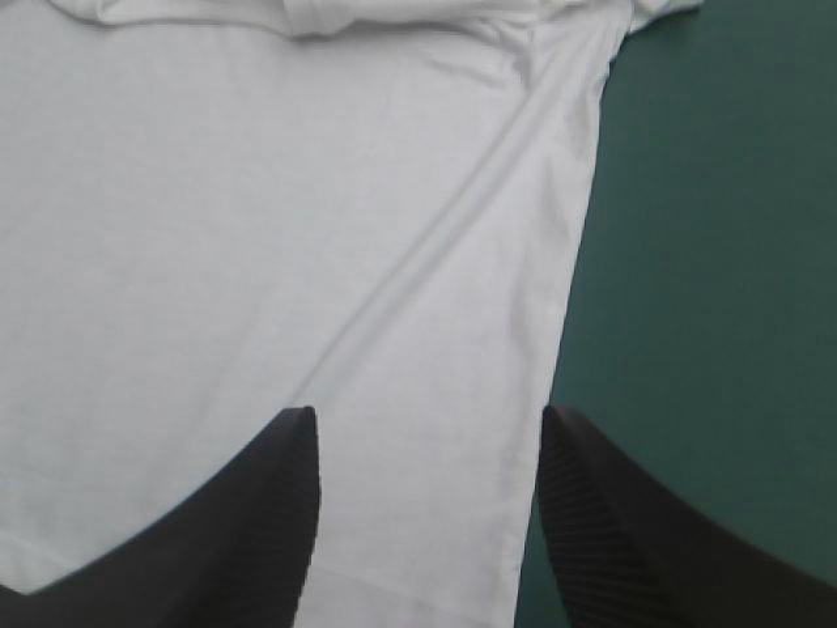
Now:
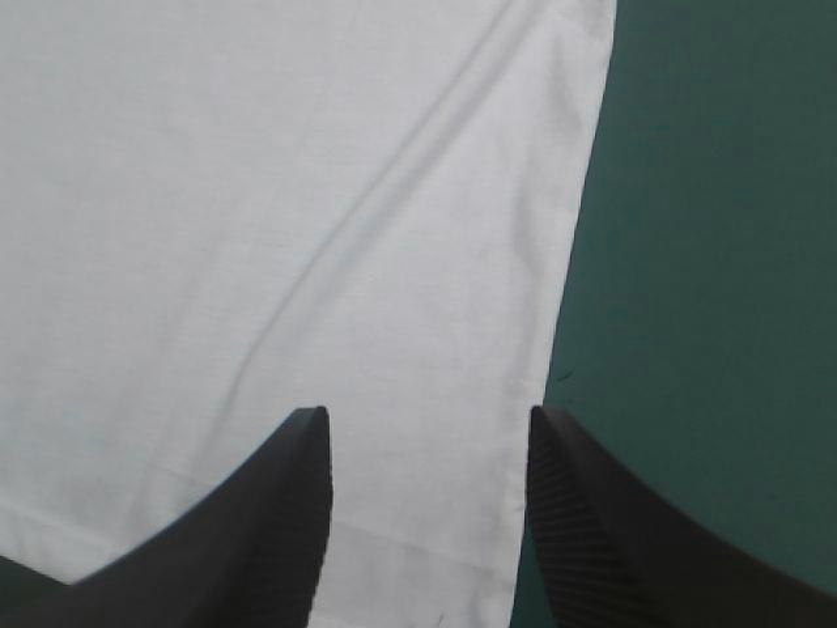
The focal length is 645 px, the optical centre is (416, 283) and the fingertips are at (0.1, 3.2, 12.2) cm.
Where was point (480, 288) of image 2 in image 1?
[481, 369]
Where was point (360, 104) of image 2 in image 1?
[379, 209]
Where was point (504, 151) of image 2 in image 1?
[502, 252]
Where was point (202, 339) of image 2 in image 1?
[233, 409]
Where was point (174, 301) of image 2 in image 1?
[209, 375]
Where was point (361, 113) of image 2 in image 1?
[380, 217]
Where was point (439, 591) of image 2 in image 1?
out of view
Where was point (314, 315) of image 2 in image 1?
[334, 390]
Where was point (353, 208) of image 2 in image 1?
[371, 297]
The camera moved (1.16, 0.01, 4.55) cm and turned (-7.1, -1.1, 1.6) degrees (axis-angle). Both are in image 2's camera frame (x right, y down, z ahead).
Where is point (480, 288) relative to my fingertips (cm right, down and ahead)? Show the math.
Match in image 1: (481, 369)
Lens distortion: small
With the camera's turn undone = (481, 369) rotated by (7.1, 1.1, -1.6) degrees = (494, 287)
Shift in x = 494 − 480 = 14 px
Pixels from centre = 494 − 416 = 78 px
Depth = (focal length × move right − pixels from centre × move ahead) ÷ shift = (645 × 1.16 − 78 × 4.55) ÷ 14 = (748.2 − 354.9) ÷ 14 = 393.3 ÷ 14 = 28.1 cm
Right of the camera = (x − centre x) × depth ÷ focal length = (480 − 416) × 28.1 ÷ 645 = 2.8 cm
Down from the camera = (y − centre y) × depth ÷ focal length = (288 − 283) × 28.1 ÷ 645 = 0.2 cm
From the fingertips = (right, down, depth) − fingertips = (2.8, 0.2, 28.1) − (0.1, 3.2, 12.2) = (2.7, -3.0, 15.9) cm
Between the fingers? no
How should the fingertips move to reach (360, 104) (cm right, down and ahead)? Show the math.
Match in image 1: (379, 209)
Lens distortion: small
With the camera's turn undone = (379, 209) rotated by (7.1, 1.1, -1.6) degrees = (388, 127)
Shift in x = 388 − 360 = 28 px
Pixels from centre = 388 − 416 = -28 px
Depth = (focal length × move right − pixels from centre × move ahead) ÷ shift = (645 × 1.16 − (-28) × 4.55) ÷ 28 = (748.2 − (-127.4)) ÷ 28 = 875.6 ÷ 28 = 31.3 cm
Right of the camera = (x − centre x) × depth ÷ focal length = (360 − 416) × 31.3 ÷ 645 = -2.7 cm
Down from the camera = (y − centre y) × depth ÷ focal length = (104 − 283) × 31.3 ÷ 645 = -8.7 cm
From the fingertips = (right, down, depth) − fingertips = (-2.7, -8.7, 31.3) − (0.1, 3.2, 12.2) = (-2.8, -11.9, 19.1) cm
Between the fingers? no
